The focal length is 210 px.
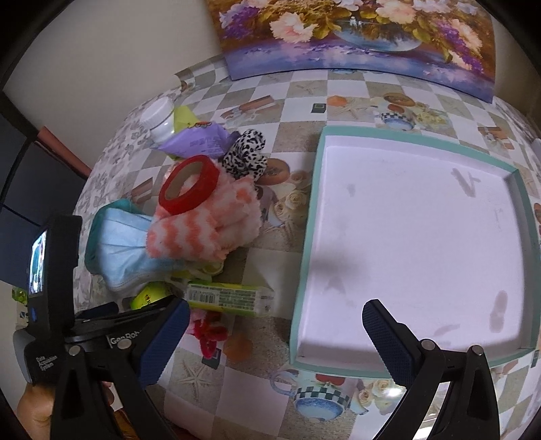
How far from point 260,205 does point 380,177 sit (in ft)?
0.434

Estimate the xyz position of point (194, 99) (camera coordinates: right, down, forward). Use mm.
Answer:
(-181, -315, 369)

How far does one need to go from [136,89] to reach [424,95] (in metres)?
0.811

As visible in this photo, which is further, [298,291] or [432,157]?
[432,157]

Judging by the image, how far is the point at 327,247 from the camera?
0.184 meters

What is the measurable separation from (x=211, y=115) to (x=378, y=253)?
344 mm

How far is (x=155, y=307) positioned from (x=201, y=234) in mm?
60

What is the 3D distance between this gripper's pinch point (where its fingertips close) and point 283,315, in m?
0.057

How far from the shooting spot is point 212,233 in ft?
0.470

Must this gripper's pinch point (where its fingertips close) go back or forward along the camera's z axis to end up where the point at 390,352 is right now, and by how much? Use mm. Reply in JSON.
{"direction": "back", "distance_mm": 59}

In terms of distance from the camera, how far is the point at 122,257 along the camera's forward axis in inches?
5.53

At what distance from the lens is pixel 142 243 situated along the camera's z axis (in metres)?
0.151

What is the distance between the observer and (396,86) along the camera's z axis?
0.771ft

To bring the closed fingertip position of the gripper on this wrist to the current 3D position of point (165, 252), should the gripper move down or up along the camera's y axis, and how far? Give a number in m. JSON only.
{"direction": "up", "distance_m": 0.027}

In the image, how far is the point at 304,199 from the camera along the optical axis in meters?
0.209

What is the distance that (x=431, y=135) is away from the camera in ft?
0.629

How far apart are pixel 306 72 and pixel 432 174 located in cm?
29.5

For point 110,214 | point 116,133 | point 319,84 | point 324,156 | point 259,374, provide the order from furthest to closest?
1. point 116,133
2. point 319,84
3. point 324,156
4. point 259,374
5. point 110,214

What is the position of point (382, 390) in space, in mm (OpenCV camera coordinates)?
(95, 133, 127)

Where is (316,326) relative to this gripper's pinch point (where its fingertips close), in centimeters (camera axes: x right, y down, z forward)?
(3.5, 3.9, 3.5)

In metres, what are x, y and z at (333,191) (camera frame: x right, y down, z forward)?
(0.060, -0.048, 0.201)

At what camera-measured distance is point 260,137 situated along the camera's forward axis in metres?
0.205

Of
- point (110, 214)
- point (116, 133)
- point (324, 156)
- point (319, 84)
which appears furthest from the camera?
point (116, 133)

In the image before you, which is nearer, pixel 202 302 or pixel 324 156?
pixel 202 302

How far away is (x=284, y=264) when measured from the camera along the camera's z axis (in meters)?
0.192

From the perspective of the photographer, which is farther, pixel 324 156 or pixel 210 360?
pixel 324 156

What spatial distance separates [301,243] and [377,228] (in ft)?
0.244
